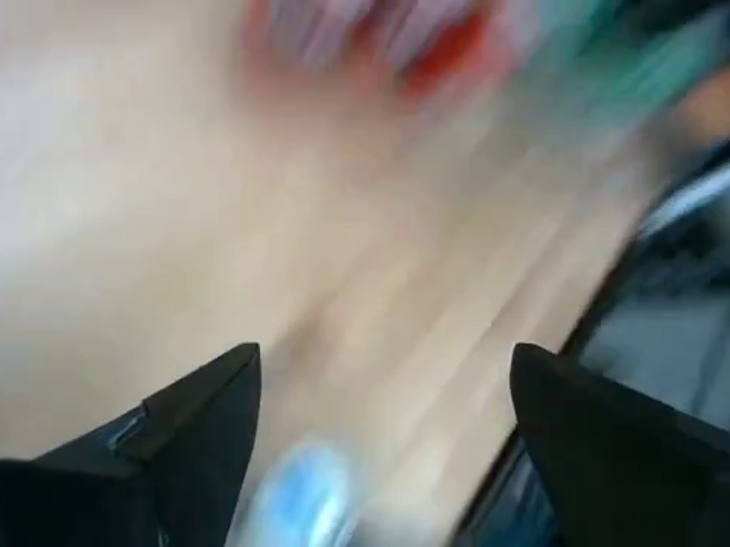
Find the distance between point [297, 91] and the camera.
15.1 in
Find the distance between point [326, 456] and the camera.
14.7 in
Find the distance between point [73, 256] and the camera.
11.2 in
